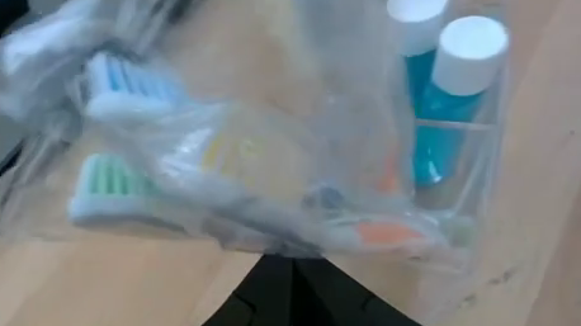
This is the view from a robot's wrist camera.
Can you estimate how wide the white cap at (475, 39) actually is? A rough figure will do.
-> 0.02m
What's the distance from my viewpoint to the white cap at (475, 39)?
A: 0.15m
B: 0.05m
C: 0.08m
D: 0.26m
-> A
